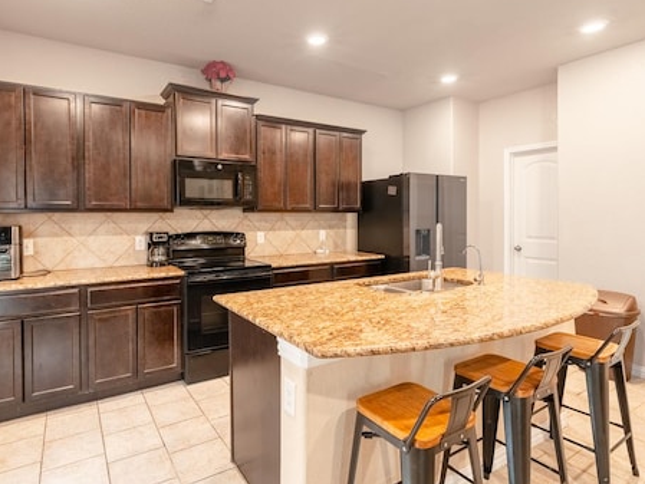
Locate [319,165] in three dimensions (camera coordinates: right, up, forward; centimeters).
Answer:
(-5, 87, 436)

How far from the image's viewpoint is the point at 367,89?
4541 millimetres

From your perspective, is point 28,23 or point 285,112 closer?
point 28,23

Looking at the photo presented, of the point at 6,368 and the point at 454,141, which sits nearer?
the point at 6,368

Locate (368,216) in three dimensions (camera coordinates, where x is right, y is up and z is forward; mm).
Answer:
(541, 332, 4793)

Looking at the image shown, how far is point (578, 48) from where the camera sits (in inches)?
136

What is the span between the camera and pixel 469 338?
1.46 metres

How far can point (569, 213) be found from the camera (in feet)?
12.9

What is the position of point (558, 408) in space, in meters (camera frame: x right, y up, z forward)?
(1.04, -0.74, 1.88)

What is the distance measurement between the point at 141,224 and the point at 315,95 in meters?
2.55

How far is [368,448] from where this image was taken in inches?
70.4

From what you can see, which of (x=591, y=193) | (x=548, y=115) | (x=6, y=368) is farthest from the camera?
(x=548, y=115)

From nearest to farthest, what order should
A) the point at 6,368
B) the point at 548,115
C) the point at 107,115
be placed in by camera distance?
the point at 6,368
the point at 107,115
the point at 548,115

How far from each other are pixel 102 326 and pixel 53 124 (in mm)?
1583

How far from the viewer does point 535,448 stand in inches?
98.3

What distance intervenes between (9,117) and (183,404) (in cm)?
246

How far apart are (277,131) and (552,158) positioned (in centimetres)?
304

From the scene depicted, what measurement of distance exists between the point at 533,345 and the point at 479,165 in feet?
10.5

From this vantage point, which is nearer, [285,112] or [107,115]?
[107,115]

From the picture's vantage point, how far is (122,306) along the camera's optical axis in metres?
2.92

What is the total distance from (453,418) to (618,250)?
317 cm

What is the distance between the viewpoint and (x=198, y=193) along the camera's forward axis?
346cm

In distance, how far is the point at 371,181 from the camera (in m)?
4.75
